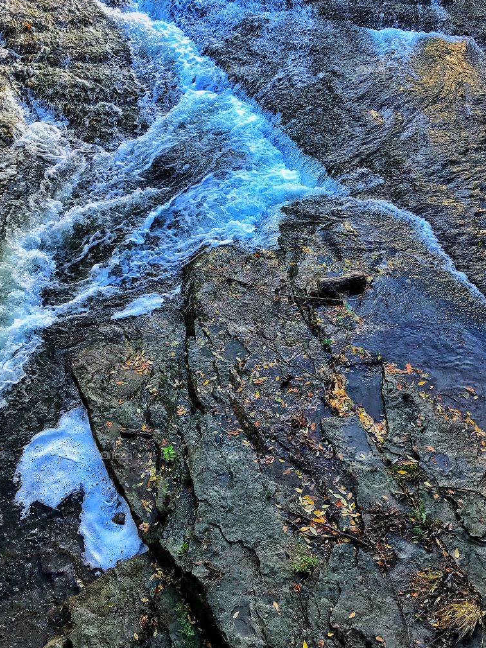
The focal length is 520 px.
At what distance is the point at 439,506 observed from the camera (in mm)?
5024

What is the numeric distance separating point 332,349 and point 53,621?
160 inches

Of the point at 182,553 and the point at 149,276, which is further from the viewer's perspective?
the point at 149,276

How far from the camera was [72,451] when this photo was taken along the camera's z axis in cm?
617

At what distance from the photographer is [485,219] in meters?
7.73

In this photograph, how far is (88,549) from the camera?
556 centimetres

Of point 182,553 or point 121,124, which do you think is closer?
point 182,553

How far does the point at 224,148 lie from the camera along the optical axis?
955 centimetres

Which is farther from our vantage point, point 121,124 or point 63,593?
point 121,124

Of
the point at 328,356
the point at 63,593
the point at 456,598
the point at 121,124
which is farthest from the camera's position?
the point at 121,124

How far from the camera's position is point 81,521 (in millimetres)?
5729

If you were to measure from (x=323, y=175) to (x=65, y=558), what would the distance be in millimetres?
6700

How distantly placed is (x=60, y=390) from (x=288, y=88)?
7.19 meters

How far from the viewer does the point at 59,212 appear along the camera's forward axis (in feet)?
27.9

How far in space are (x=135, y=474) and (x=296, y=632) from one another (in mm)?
2254

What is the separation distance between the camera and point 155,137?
32.2ft

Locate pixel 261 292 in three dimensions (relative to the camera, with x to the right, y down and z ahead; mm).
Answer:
(250, -433, 6978)

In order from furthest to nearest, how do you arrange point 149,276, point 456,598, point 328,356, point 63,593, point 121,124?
point 121,124
point 149,276
point 328,356
point 63,593
point 456,598

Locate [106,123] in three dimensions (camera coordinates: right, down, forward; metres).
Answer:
(-2.70, -3.98, 9.93)

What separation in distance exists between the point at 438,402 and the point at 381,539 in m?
1.81

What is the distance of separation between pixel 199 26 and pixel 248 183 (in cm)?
553

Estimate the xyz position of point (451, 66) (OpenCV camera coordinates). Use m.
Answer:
(4.11, -5.09, 9.97)

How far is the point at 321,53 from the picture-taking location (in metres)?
10.5
